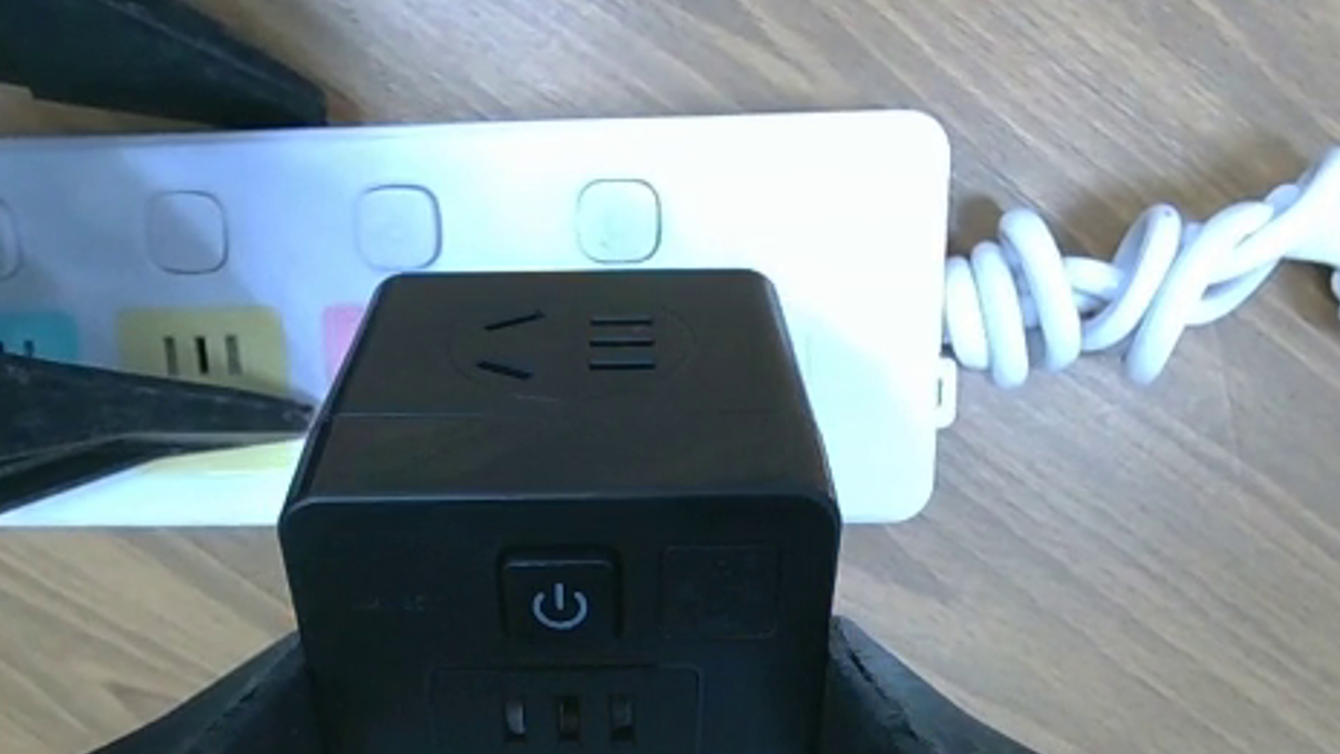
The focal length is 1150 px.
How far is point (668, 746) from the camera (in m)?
0.13
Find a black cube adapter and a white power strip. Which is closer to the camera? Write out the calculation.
Black cube adapter: pixel (561, 518), depth ≈ 11.7 cm
White power strip: pixel (200, 258), depth ≈ 22.1 cm
Comparison: 11.7 < 22.1
Closer to the camera: black cube adapter
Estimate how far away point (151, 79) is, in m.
0.21
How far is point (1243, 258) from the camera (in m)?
0.21
